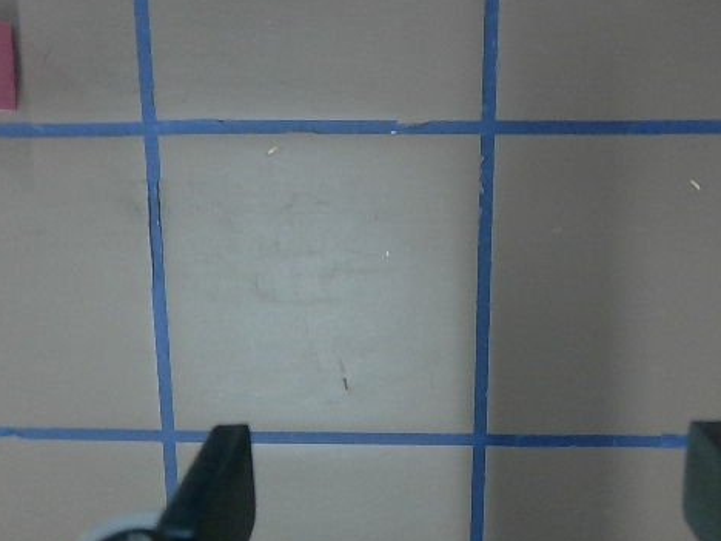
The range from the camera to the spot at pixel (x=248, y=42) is 50.5 cm.
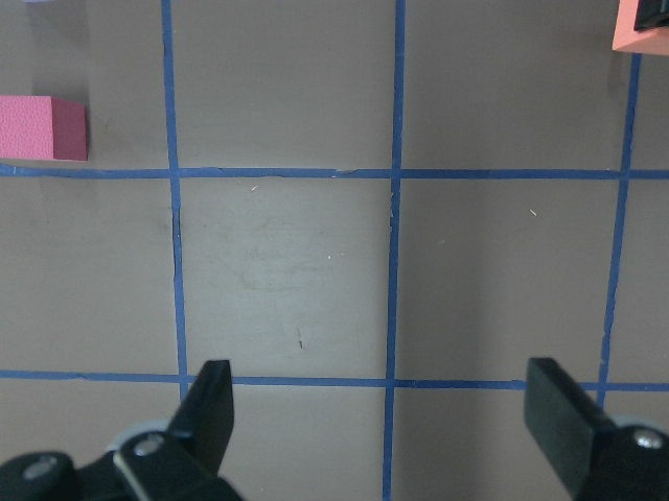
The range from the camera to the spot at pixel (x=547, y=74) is 49.9 cm.
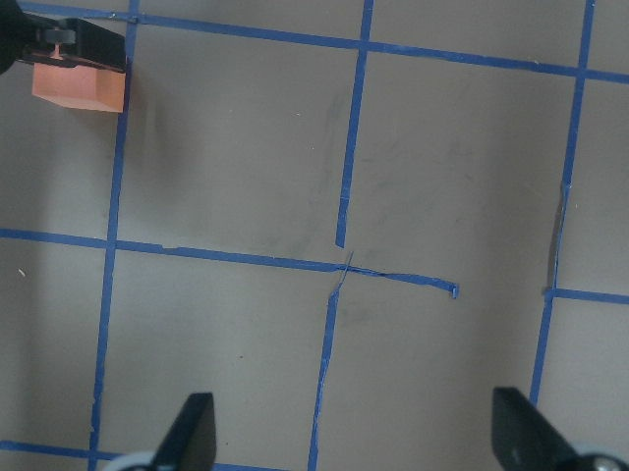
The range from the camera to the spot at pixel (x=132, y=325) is 49.5 cm.
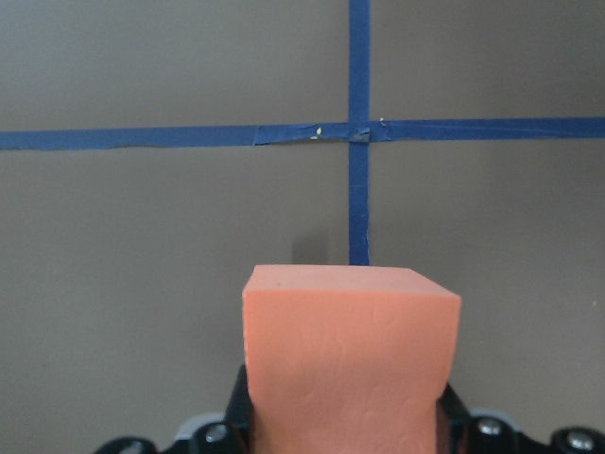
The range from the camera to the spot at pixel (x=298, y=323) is 12.3 cm.
